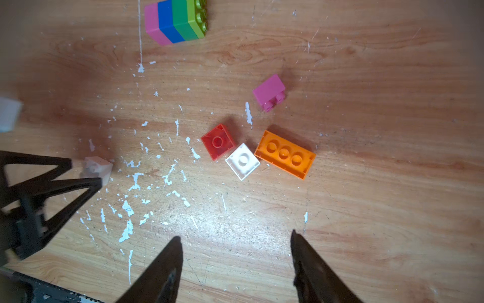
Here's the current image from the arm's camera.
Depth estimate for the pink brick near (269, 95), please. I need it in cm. Depth: 18.6 centimeters.
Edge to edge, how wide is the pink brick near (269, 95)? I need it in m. About 0.032 meters, judging by the image.
